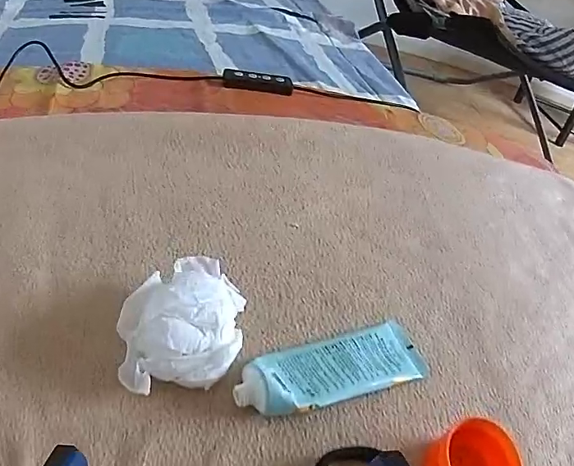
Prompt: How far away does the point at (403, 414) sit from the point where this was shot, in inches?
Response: 9.1 in.

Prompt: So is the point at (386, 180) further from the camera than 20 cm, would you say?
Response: Yes.

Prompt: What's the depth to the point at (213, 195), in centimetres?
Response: 31.5 cm.

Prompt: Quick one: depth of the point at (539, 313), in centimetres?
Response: 32.8 cm.

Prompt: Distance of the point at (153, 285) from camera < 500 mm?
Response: Yes.

